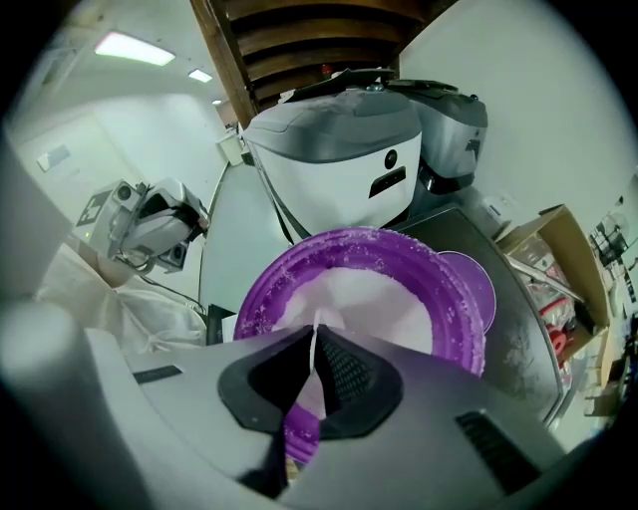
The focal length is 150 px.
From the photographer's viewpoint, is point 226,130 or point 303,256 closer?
point 303,256

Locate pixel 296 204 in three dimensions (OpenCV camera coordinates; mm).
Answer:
(-71, -146, 443)

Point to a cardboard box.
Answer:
[557,238]

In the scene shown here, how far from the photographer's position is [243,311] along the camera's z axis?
10.9 cm

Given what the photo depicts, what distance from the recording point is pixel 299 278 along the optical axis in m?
0.143

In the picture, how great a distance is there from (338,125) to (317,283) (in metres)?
0.318

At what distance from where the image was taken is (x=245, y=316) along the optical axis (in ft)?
0.356

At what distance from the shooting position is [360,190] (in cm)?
37.3

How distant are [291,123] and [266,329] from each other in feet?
1.287

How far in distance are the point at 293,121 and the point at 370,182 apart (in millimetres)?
242

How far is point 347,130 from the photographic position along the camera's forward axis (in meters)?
0.262

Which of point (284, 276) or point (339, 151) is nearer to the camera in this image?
point (284, 276)

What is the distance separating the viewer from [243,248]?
4.730 ft

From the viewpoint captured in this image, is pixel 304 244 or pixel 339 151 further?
pixel 339 151

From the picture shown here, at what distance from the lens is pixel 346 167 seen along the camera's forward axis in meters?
0.314

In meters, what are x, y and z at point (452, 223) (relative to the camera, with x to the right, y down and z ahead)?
(0.313, -0.068, 0.285)

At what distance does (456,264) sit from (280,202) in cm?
54.4

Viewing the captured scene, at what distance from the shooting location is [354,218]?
17.17 inches
